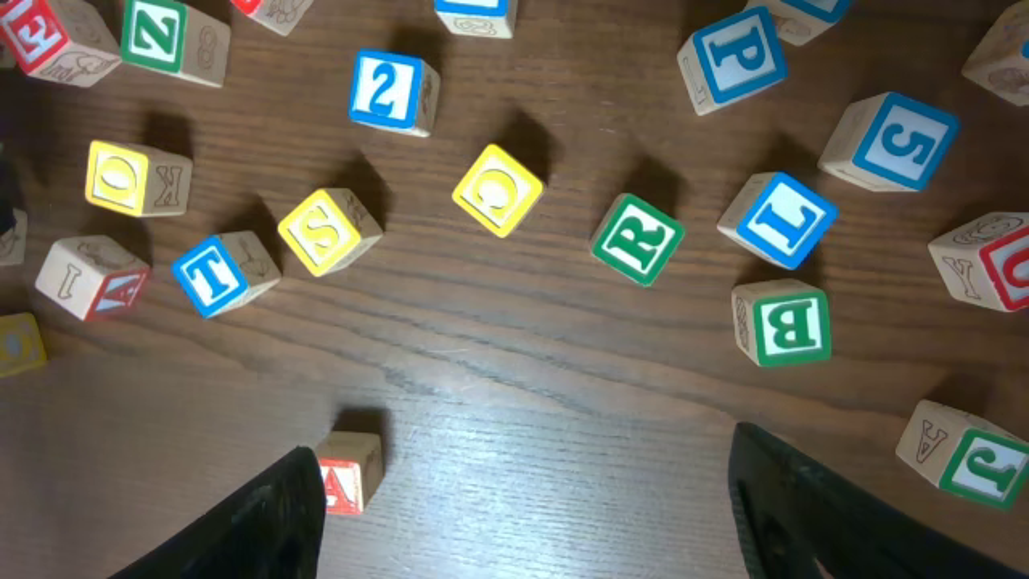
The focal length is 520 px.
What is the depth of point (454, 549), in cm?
29.0
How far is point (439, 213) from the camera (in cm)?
25.8
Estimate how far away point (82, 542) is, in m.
0.320
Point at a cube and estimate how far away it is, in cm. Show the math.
Pixel: (970, 457)
Edge pixels: (947, 491), (983, 420)
Size in the image = √((983 − 947)² + (491 − 420)²) = 80 px
Actual size ≈ 3.4 cm
Depth = focal length × actual size / size in the image = 520 × 3.4 / 80 = 22.1 cm
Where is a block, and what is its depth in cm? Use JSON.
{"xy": [894, 134], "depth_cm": 20.1}
